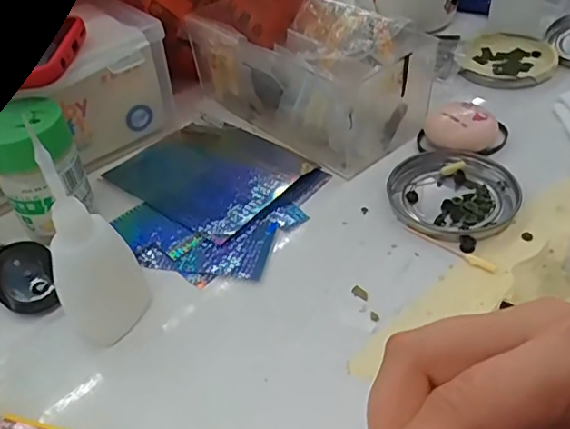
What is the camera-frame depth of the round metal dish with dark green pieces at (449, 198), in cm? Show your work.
Edges: (387, 194), (522, 194)
Real span across the view ~ 8.6 cm
Span in pixels = 522 - 387 = 135 px
Focal length ~ 560 px
Depth = focal length * real span / span in pixels = 560 * 8.6 / 135 = 35.7 cm
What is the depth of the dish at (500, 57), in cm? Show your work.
Edges: (456, 60), (558, 60)
Real span across the view ~ 8.7 cm
Span in pixels = 558 - 456 = 102 px
Depth = focal length * real span / span in pixels = 560 * 8.7 / 102 = 47.8 cm
